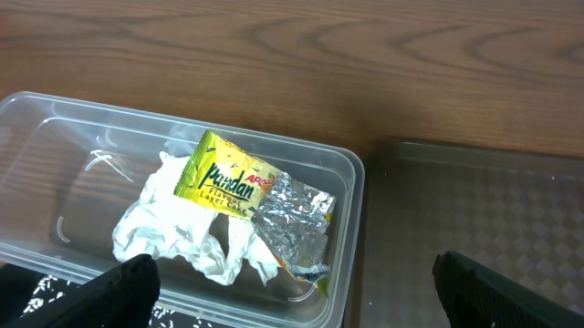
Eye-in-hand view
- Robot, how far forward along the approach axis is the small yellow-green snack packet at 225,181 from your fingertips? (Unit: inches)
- Roughly 5.5 in ahead of the tips.
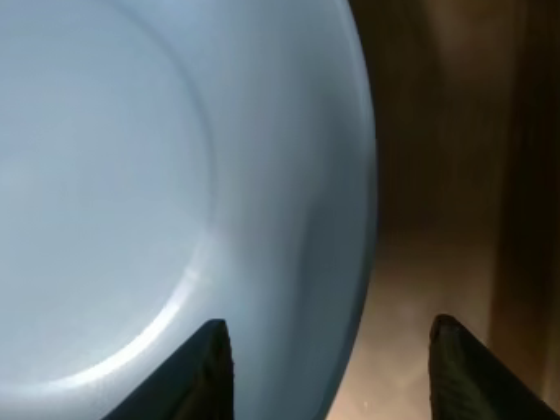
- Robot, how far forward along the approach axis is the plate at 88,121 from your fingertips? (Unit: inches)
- Roughly 2.7 in ahead of the tips.
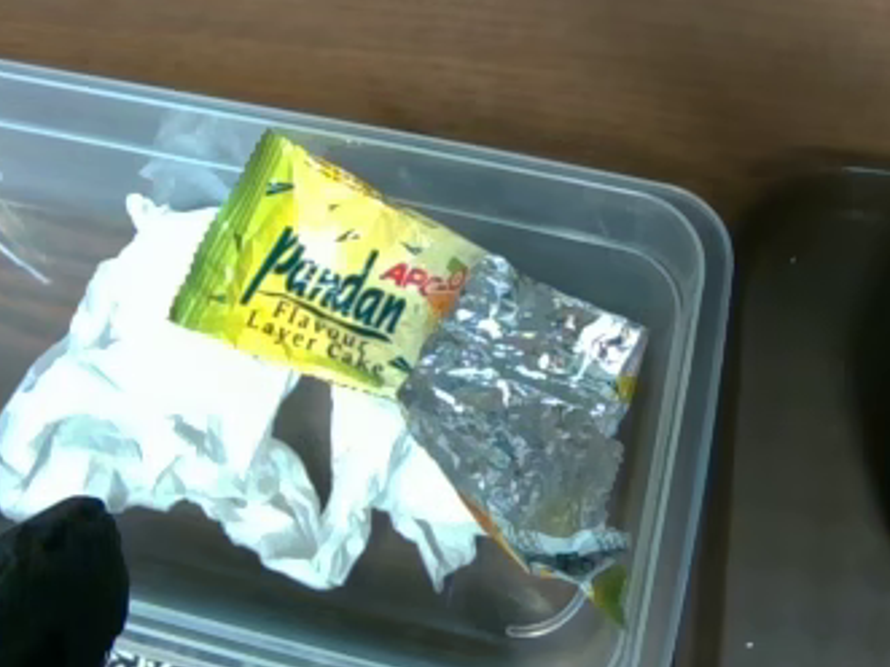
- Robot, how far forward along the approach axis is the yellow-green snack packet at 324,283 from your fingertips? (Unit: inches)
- Roughly 5.5 in ahead of the tips.
